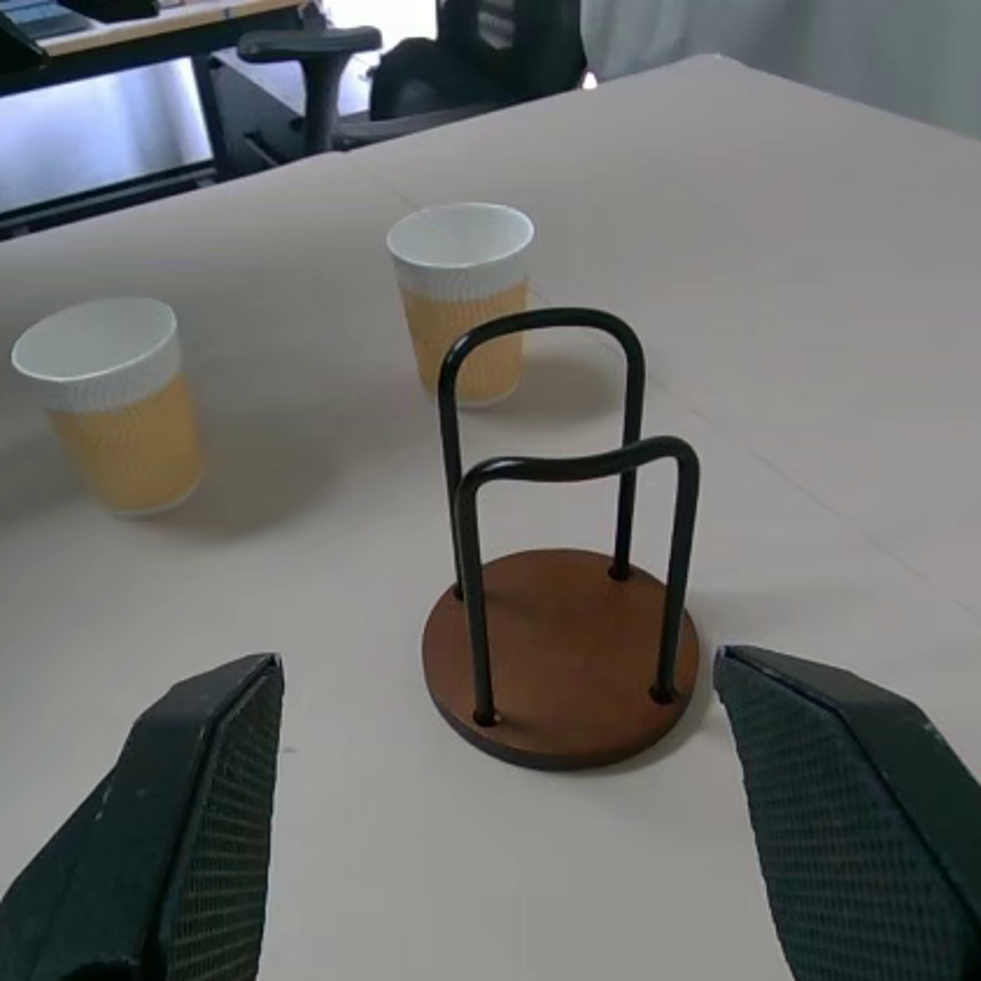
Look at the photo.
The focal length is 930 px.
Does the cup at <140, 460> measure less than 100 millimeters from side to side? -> yes
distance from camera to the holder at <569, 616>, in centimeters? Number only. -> 33.1
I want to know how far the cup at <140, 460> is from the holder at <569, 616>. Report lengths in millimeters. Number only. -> 197
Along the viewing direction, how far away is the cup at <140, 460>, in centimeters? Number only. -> 40.0
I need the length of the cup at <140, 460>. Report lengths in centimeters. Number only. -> 9.9
